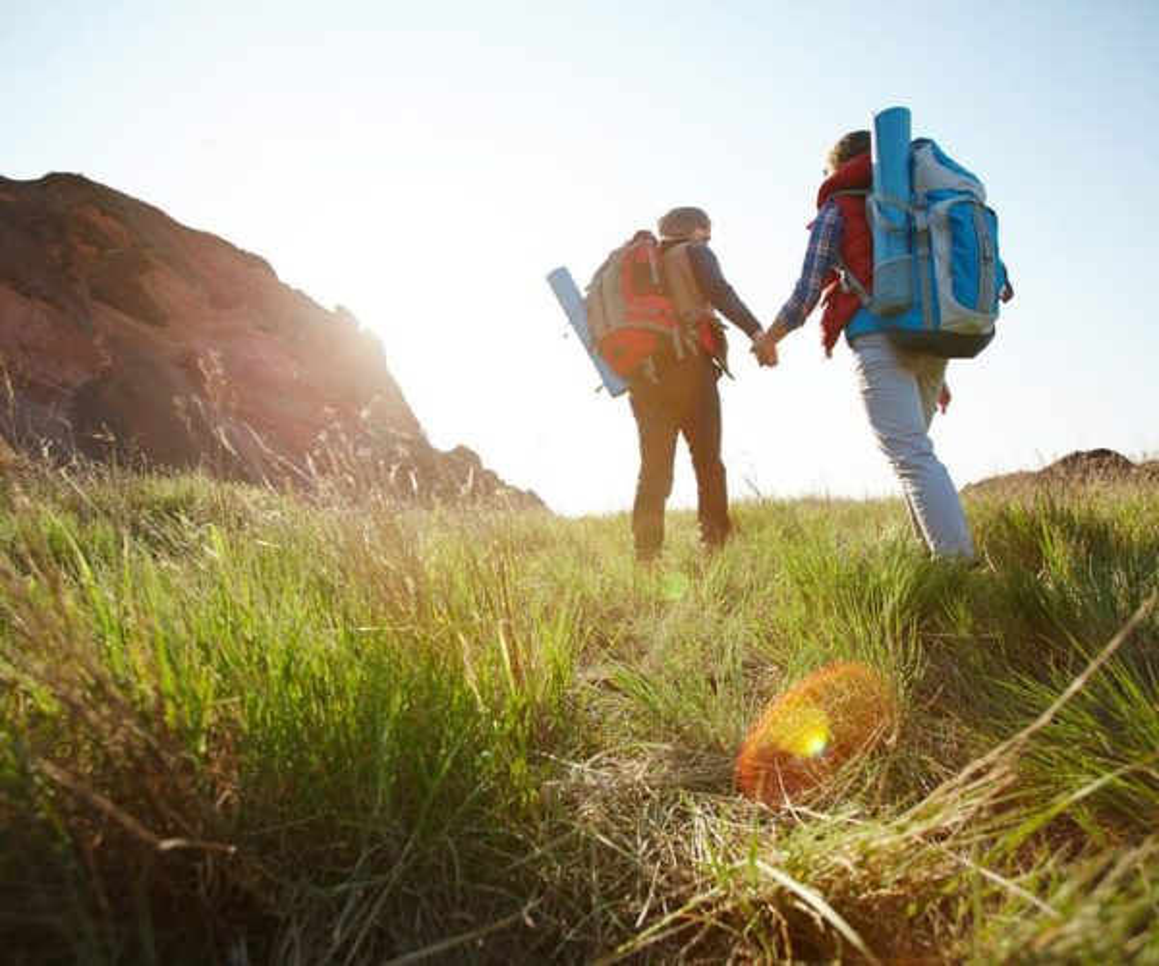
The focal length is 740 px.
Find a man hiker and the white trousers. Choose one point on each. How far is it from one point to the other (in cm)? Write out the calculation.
Man hiker: at (684, 385), depth: about 336.0 cm
White trousers: at (908, 437), depth: about 244.8 cm
Difference in the image plane: about 67.5 cm
Depth difference = 336.0 - 244.8 = 91.2 cm
Total distance = sqrt(difference in the image plane^2 + depth difference^2) = sqrt(67.5^2 + 91.2^2) = 113.5 cm
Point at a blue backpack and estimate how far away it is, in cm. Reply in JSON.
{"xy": [932, 248], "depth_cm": 229.4}
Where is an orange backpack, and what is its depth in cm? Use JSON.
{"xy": [632, 306], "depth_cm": 330.8}
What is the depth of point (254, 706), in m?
1.199
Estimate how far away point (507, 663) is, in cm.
145.9
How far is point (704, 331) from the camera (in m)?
3.369
